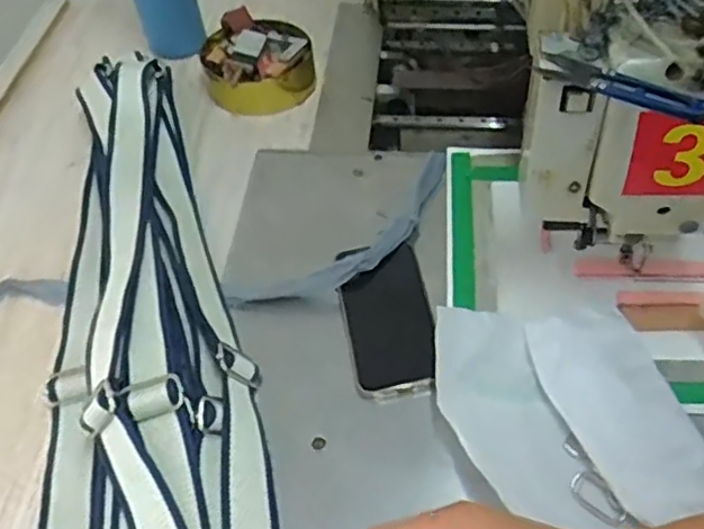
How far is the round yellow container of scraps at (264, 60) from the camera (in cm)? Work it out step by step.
Edge pixels: (199, 58), (313, 58)
Actual span ~ 12.9 cm
Apparent span = 313 - 199 = 114 px
Focal length ~ 710 px
Distance from the camera = focal length * actual span / apparent span = 710 * 12.9 / 114 = 80.3 cm
